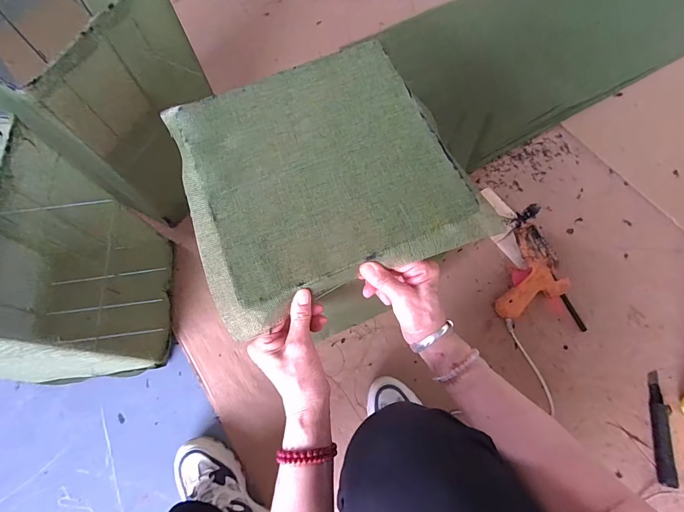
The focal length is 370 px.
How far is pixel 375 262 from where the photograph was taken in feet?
1.261

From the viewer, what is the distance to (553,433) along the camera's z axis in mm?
343

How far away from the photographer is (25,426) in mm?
720

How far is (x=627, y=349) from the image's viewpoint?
0.729 m

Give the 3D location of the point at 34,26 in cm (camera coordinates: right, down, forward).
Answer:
(-56.3, -42.1, 67.5)

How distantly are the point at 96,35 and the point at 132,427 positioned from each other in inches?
26.39

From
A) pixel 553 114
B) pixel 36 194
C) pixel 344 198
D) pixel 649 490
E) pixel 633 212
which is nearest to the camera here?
pixel 344 198

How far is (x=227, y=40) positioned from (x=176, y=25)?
0.473 meters

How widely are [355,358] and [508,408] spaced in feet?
1.367

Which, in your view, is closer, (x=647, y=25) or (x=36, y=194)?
(x=36, y=194)

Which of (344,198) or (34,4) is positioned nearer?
(344,198)

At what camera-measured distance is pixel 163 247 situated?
76.1 centimetres

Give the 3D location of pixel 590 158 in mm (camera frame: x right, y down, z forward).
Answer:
(595, -233, 882)

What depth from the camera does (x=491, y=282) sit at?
0.773 metres

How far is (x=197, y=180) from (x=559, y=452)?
455 mm

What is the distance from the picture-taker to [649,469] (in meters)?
0.655

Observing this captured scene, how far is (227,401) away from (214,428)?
0.052 meters

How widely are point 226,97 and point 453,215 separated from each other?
306mm

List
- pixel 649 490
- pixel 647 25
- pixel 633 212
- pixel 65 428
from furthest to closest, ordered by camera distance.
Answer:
pixel 647 25, pixel 633 212, pixel 65 428, pixel 649 490

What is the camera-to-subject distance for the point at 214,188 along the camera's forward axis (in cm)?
41.3

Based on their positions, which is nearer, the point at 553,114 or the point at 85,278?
the point at 85,278

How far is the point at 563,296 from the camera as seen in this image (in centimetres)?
75.6

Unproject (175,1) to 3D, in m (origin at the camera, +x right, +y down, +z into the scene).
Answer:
(-0.491, -0.750, 1.087)
